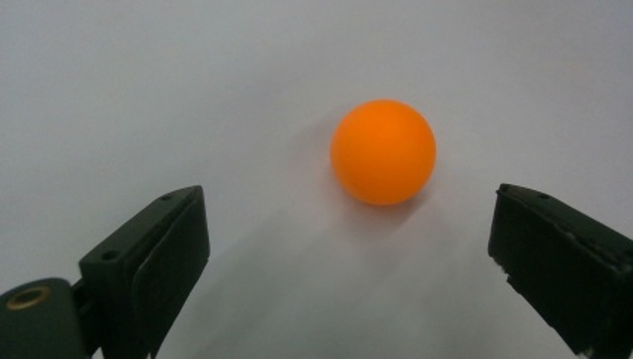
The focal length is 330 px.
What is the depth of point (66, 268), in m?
0.12
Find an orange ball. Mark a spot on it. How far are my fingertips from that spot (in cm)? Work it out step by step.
Where the fingertips would meet: pixel (344, 201), depth ≈ 11.4 cm
Orange ball: pixel (382, 139), depth ≈ 11.0 cm
Ahead = object depth − fingertip depth = 11.0 − 11.4 = -0.4 cm
Right of the fingertips ≈ 1.3 cm
Down from the fingertips ≈ -2.1 cm
Total distance = √(ahead² + right² + down²) = √((-0.4)² + 1.3² + (-2.1)²) = 2.5 cm
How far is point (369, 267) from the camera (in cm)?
12.5
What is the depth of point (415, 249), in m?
0.13
